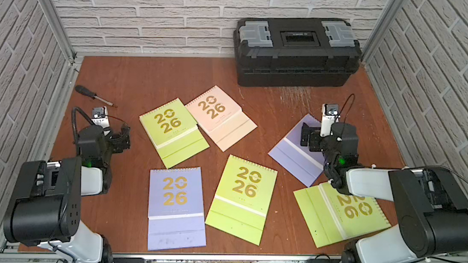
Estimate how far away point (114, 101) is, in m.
1.089
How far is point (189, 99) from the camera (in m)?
1.088
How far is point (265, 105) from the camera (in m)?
1.088
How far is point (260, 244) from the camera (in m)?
0.803
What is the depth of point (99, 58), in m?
1.234
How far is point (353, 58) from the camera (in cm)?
101.8
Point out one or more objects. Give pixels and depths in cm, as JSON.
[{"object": "black plastic toolbox", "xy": [269, 51], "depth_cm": 101.4}, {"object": "black handled screwdriver", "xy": [82, 90], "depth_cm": 110.9}]
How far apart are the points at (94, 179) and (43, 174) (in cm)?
16.2
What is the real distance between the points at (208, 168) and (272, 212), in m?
0.219
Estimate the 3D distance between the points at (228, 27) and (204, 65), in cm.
17.1
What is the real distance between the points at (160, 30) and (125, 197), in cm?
61.5
